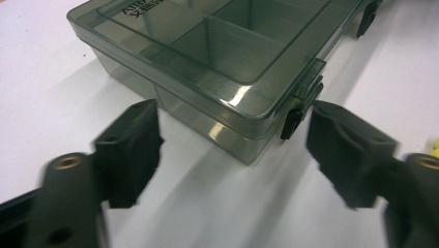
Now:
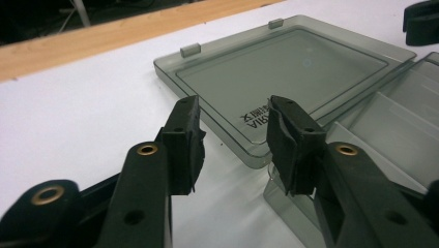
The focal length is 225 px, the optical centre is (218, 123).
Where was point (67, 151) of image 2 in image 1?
out of view
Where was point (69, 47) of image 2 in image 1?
out of view
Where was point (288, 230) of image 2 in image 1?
[134, 92]
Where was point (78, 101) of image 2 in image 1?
out of view
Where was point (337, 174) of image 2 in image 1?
on the gripper
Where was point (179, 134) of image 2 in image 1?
on the gripper
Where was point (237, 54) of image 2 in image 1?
out of view
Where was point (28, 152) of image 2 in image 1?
out of view
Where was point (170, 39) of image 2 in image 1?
out of view
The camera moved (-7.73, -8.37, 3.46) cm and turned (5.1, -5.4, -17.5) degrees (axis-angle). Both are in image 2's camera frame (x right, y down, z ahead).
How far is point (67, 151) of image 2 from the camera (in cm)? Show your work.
In image 1: out of view, so can't triangulate
Estimated depth ~ 15.2 cm
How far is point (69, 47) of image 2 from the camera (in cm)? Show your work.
In image 1: out of view, so can't triangulate
Estimated depth ~ 25.9 cm
